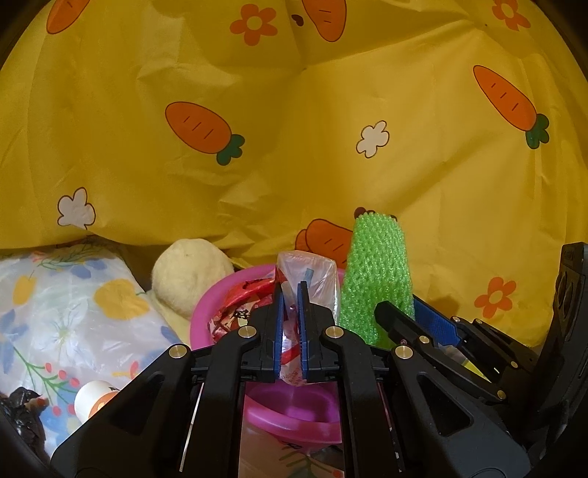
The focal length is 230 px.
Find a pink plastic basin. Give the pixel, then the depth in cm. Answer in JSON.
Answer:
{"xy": [206, 313], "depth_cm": 19.0}

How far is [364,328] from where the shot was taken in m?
0.138

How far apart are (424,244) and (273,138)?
0.352m

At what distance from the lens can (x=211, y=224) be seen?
45.4 centimetres

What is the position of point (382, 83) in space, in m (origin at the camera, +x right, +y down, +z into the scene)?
(0.160, -0.263, 0.302)

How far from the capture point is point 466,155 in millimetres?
253

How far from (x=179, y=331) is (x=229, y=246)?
25.0 centimetres

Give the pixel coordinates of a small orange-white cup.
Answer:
(96, 401)

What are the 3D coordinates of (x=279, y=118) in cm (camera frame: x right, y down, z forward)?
(-2.4, -23.5, 41.2)

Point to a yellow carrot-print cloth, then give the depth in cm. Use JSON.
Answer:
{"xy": [294, 147], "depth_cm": 43.0}

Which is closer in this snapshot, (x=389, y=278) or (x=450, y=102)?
(x=389, y=278)

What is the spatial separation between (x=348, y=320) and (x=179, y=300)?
24.8cm

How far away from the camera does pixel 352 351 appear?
0.067 metres

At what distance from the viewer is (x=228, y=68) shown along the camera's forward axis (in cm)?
30.5

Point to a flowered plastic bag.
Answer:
(74,313)

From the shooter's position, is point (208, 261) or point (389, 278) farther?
point (208, 261)

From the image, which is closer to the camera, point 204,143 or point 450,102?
point 450,102

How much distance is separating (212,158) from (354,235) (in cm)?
32.4

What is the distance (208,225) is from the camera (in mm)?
448

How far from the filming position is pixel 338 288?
132 mm

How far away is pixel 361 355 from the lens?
0.064 meters

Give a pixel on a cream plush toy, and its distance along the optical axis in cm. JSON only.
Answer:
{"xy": [187, 272], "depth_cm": 29.5}
